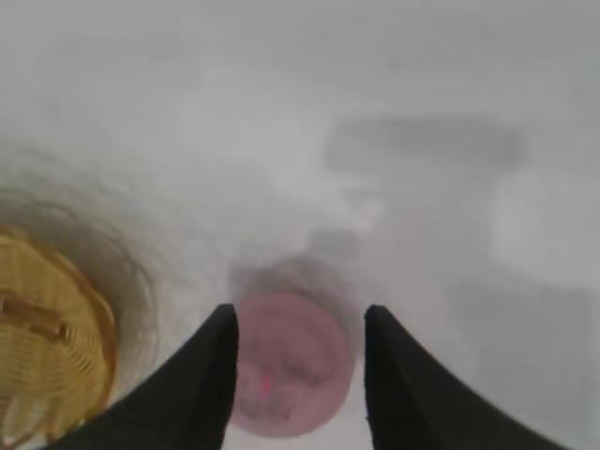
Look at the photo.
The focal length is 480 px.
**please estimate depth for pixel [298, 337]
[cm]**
26.4 cm

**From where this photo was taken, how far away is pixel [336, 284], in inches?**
10.3 in

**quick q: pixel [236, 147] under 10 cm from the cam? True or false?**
false

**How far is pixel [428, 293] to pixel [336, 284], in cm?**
4.9 cm

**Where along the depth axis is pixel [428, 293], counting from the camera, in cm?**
25.0 cm

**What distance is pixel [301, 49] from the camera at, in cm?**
26.9 cm

